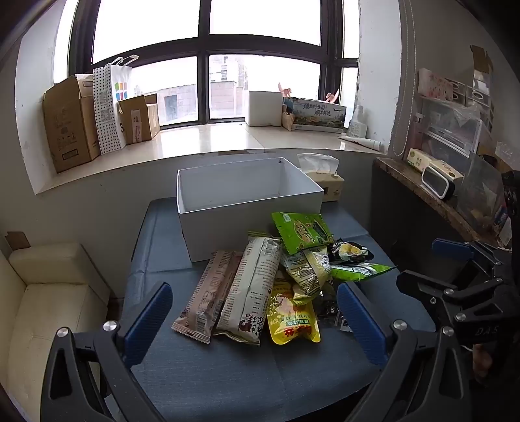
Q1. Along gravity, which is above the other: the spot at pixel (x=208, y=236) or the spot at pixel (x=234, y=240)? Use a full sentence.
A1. Of the spot at pixel (x=208, y=236) and the spot at pixel (x=234, y=240), the spot at pixel (x=208, y=236) is higher.

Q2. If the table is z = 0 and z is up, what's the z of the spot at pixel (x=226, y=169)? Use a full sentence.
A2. Measured up from the table, the spot at pixel (x=226, y=169) is at 10.2 cm.

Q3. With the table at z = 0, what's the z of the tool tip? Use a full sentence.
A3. The tool tip's height over the table is 19.4 cm.

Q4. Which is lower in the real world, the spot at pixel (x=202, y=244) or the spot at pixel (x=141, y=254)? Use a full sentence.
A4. Of the spot at pixel (x=202, y=244) and the spot at pixel (x=141, y=254), the spot at pixel (x=141, y=254) is lower.

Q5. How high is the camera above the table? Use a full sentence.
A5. The lens's height over the table is 30.2 cm.

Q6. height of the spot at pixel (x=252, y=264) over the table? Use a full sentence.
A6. Measured up from the table, the spot at pixel (x=252, y=264) is at 6.6 cm.

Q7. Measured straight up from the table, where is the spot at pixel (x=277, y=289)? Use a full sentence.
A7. Measured up from the table, the spot at pixel (x=277, y=289) is at 2.1 cm.

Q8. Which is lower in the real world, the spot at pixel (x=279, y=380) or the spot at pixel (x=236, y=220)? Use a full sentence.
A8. The one that's lower is the spot at pixel (x=279, y=380).

